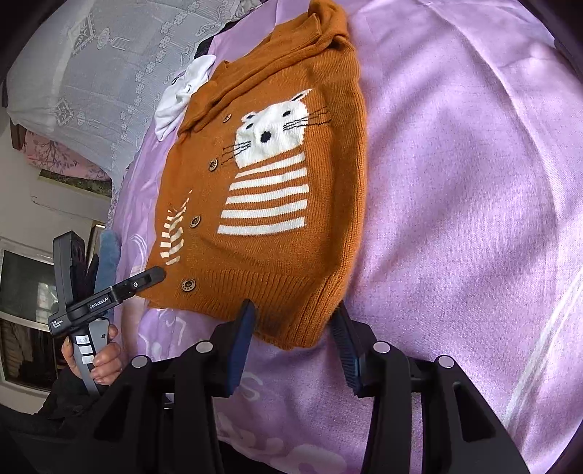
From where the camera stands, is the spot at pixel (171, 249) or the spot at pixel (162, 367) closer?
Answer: The spot at pixel (162, 367).
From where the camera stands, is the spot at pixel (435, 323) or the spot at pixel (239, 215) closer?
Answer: The spot at pixel (435, 323).
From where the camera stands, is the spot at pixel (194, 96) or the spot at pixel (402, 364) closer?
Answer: The spot at pixel (402, 364).
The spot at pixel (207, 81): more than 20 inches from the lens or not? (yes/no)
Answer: No.
